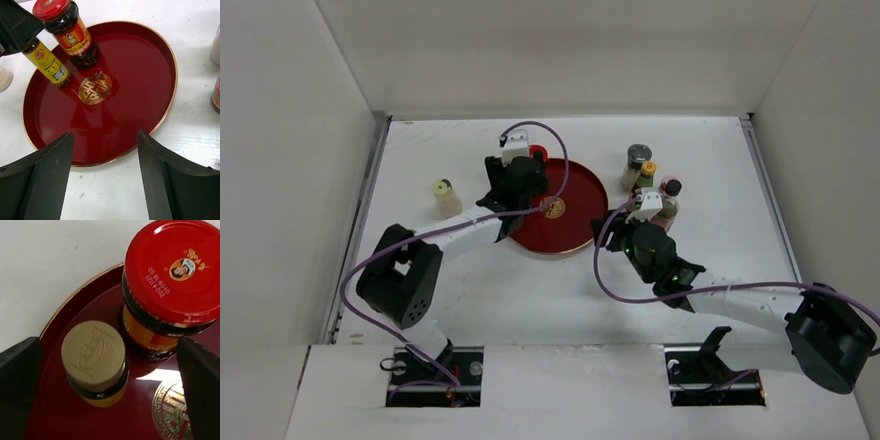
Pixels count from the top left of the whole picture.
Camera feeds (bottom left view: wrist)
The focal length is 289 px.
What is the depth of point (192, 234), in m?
0.165
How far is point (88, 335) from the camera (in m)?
0.126
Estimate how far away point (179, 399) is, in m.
0.265
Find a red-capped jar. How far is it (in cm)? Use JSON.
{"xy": [182, 271], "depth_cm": 15.7}
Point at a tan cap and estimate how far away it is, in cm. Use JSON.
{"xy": [95, 352], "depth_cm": 12.4}
